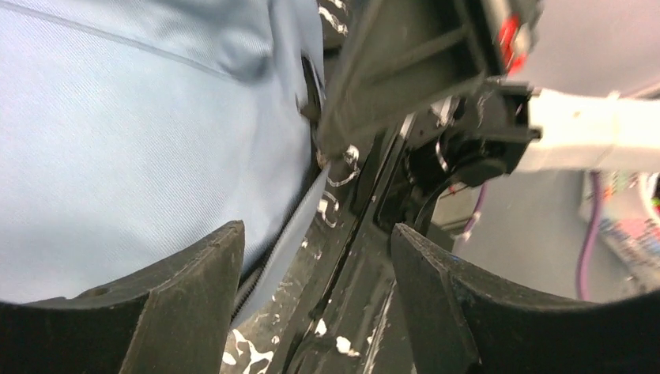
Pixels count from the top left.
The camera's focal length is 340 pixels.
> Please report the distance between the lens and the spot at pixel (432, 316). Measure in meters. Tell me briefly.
Depth: 0.095 m.
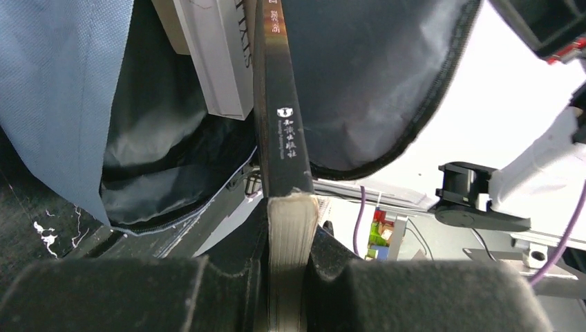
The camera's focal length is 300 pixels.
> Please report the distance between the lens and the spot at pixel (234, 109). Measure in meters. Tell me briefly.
Depth: 0.291 m.
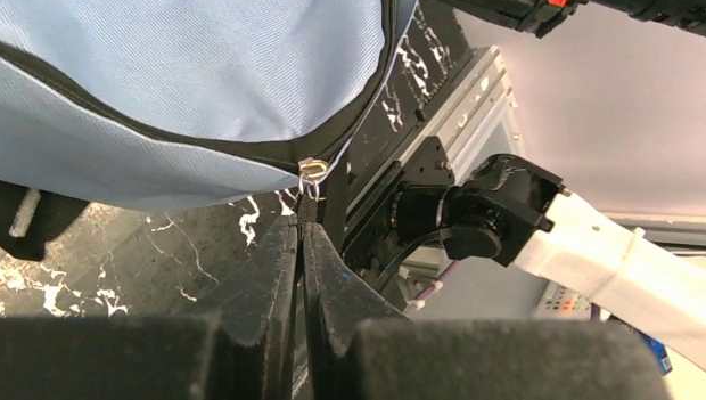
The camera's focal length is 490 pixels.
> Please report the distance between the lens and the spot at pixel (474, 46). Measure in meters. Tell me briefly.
Depth: 0.669 m.
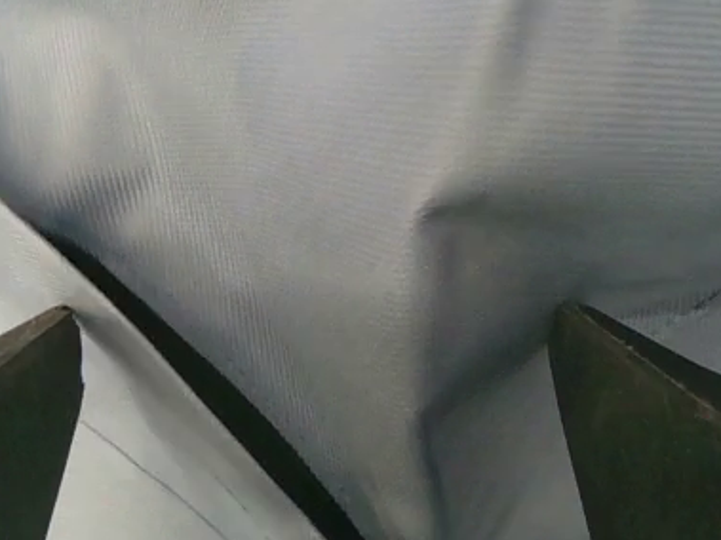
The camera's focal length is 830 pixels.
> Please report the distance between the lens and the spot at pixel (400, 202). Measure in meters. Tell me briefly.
Depth: 0.136 m.
